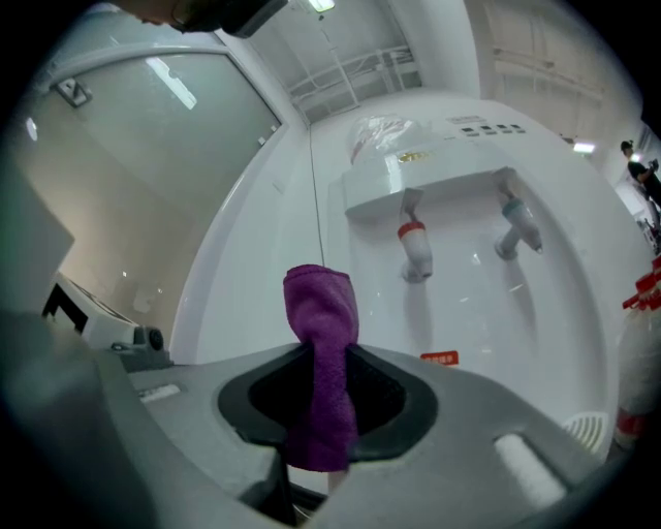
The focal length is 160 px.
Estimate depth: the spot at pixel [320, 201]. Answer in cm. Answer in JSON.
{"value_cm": 69.8}

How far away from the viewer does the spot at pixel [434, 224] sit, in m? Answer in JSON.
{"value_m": 0.169}

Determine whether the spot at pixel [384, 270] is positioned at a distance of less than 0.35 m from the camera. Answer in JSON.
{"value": true}

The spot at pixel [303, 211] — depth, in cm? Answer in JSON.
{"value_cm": 72.3}

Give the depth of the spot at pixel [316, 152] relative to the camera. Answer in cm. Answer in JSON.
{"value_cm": 105.1}

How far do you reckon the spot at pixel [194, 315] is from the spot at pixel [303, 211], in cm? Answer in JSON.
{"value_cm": 60.8}

